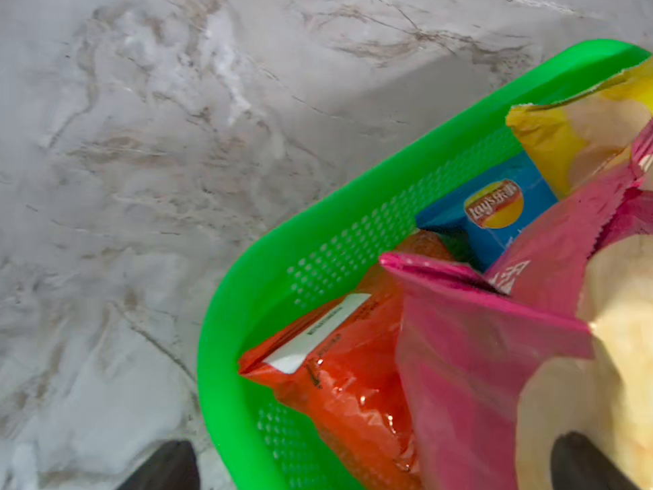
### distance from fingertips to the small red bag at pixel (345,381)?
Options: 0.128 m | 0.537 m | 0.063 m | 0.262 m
0.128 m

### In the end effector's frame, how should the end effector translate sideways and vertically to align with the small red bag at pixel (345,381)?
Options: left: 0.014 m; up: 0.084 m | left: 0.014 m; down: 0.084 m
left: 0.014 m; down: 0.084 m

